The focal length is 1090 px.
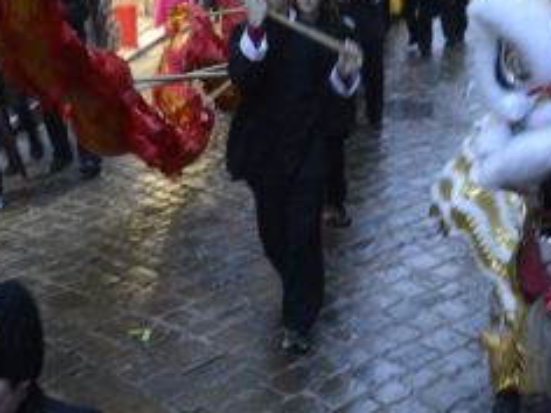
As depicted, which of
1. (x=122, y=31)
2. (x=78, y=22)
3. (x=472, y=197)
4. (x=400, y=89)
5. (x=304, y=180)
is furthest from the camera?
(x=122, y=31)

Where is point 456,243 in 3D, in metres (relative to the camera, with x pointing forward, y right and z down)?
(7.31, 1.23, 0.25)

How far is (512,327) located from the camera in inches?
171

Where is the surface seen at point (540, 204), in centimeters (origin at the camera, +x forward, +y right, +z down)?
(338, 84, -1)

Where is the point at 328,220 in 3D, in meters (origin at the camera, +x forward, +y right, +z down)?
(7.99, 0.39, 0.10)

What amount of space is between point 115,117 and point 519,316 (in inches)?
138

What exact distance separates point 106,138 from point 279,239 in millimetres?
1380

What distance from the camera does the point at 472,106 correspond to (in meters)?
11.2

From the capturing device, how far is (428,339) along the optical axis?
19.6 feet

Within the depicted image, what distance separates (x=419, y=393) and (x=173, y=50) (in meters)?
4.46

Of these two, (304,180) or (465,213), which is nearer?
(465,213)

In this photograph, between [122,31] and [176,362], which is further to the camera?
[122,31]

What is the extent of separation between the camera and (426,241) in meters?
7.45

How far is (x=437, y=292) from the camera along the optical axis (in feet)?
21.6

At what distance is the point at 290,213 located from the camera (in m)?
5.97

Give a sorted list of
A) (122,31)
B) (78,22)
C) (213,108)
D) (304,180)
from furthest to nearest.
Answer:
(122,31)
(78,22)
(213,108)
(304,180)

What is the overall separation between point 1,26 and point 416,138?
508cm

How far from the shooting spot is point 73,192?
9.51 meters

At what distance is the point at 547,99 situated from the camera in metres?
3.15

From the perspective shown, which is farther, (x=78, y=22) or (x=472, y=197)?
(x=78, y=22)

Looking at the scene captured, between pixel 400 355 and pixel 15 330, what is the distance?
3.44m

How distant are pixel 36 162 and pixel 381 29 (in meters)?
3.43

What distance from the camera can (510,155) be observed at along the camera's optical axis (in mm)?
3071
